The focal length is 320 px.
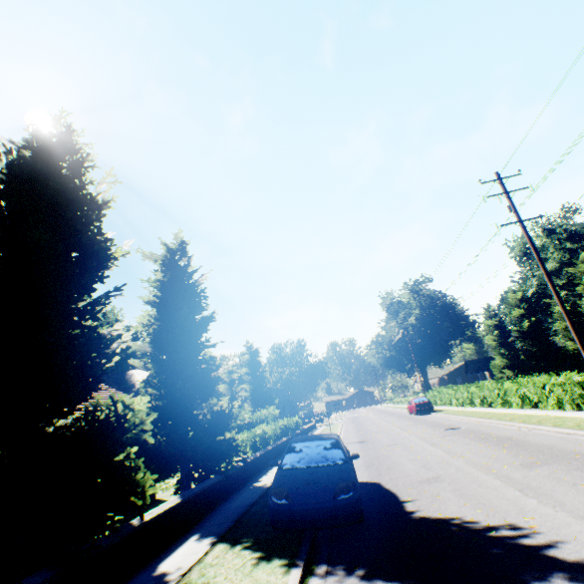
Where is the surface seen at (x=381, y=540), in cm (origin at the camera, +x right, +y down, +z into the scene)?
(158, 442, 567)

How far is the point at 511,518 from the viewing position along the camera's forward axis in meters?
5.56

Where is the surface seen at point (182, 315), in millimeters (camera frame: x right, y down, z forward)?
(-4390, 958, 12817)

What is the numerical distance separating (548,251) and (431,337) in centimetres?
2369

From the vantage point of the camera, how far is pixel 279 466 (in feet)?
25.1

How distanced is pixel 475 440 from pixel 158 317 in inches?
541

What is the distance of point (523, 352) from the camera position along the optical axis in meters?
43.8

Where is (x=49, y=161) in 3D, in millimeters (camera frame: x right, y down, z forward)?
(-6110, -3261, 8033)

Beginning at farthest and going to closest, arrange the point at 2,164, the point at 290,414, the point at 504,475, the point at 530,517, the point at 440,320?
the point at 290,414 > the point at 440,320 > the point at 504,475 > the point at 2,164 > the point at 530,517

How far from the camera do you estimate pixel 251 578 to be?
194 inches

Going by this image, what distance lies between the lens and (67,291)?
667cm

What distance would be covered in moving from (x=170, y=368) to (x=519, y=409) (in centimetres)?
2177

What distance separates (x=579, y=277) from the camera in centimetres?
4624

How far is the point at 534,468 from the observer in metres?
8.10

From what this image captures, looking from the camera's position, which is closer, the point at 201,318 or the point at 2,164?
the point at 2,164

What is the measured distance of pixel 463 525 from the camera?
5632 mm

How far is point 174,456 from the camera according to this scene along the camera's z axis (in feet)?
36.4

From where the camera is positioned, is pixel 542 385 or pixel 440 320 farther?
pixel 440 320

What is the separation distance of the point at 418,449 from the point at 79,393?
1282 cm

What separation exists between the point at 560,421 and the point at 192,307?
54.1 ft

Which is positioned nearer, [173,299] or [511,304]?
[173,299]

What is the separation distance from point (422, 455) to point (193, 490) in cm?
839

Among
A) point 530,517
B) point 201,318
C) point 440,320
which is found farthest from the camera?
point 440,320
